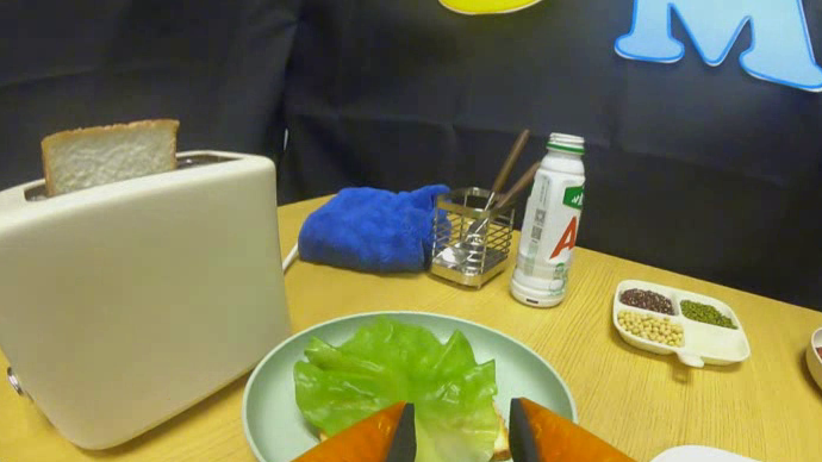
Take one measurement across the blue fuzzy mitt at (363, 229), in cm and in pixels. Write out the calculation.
Real size ≈ 15.9 cm
Edges: (300, 231), (431, 227)
Size in pixels = √((431 − 300)² + (231 − 227)²) = 131 px
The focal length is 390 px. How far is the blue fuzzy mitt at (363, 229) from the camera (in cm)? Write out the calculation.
Depth = focal length × real size ÷ size in pixels = 390 × 15.9 ÷ 131 = 47.3 cm
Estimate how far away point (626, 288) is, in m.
0.463
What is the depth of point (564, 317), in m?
0.405
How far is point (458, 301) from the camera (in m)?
0.418
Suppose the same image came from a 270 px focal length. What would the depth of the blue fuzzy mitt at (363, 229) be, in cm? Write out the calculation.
Depth = focal length × real size ÷ size in pixels = 270 × 15.9 ÷ 131 = 32.8 cm
